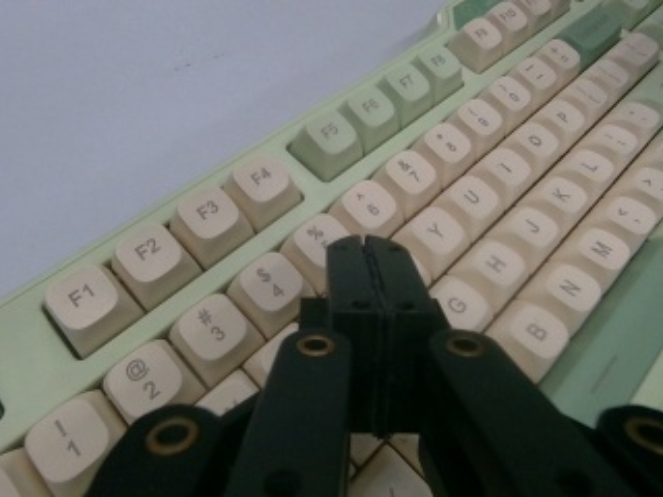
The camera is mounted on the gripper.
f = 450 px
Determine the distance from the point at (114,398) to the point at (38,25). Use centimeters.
22.0

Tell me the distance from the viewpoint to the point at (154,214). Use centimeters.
12.3

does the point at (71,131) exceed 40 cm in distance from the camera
no

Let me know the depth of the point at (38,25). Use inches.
8.8

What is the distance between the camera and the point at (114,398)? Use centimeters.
9.7

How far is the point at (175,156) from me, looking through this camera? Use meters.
0.182

